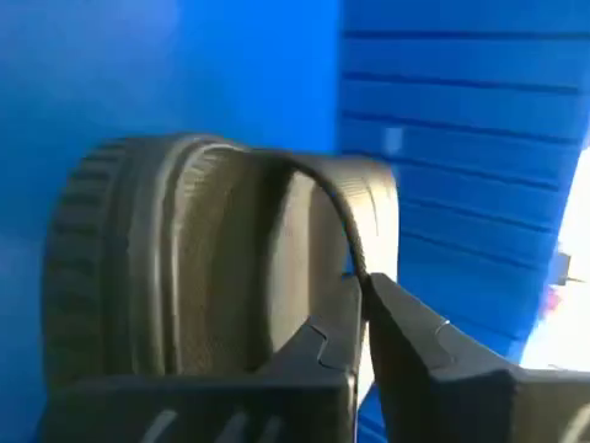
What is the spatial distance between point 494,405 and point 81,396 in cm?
3.9

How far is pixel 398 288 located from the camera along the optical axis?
0.09m

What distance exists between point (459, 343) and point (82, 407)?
0.05 metres

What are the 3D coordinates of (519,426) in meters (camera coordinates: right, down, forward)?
(0.021, 0.019, 0.035)

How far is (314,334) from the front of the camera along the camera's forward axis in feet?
0.23

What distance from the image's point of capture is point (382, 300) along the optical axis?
0.09 m

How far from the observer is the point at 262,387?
0.04m

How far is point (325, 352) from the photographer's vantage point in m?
0.06

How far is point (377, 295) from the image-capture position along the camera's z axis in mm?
88

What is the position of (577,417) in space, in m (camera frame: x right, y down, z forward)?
(0.026, 0.018, 0.034)

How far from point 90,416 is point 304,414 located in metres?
0.02

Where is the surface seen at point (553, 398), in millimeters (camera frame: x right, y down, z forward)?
(23, 16, 34)

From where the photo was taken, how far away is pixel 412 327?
71mm

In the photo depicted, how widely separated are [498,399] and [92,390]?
0.124ft

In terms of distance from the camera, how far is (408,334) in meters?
0.07

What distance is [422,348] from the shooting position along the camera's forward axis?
0.06 m
